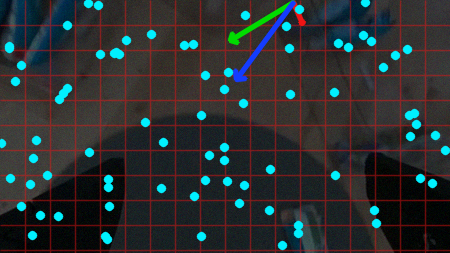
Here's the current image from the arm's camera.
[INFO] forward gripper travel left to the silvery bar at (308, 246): 7 inches.
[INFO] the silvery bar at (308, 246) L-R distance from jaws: 3 inches to the right.
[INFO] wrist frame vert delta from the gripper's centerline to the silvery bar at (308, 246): 8 inches down.
